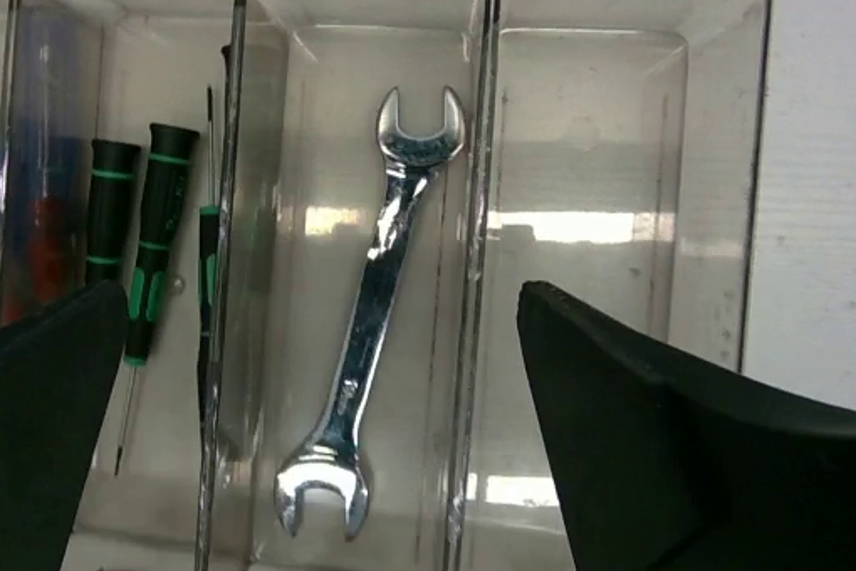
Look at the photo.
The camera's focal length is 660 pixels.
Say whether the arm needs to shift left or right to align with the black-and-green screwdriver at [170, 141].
left
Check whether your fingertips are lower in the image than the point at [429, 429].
no
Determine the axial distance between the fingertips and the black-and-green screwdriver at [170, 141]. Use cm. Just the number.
10.1
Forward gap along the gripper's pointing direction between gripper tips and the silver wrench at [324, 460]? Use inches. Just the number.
0.3
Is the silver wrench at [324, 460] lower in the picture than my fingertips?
yes
